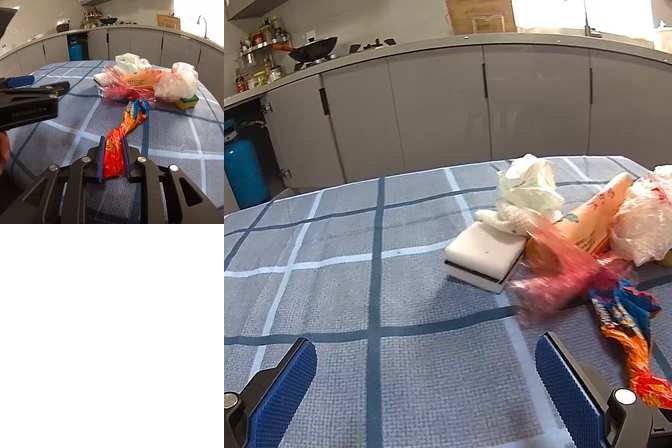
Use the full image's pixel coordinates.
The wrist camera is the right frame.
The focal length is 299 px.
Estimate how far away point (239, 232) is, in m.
0.404
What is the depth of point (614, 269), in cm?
20.3
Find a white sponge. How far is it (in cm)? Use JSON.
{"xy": [482, 257], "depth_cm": 23.6}
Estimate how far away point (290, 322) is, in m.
0.246
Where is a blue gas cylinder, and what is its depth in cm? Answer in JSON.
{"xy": [243, 172], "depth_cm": 148.7}
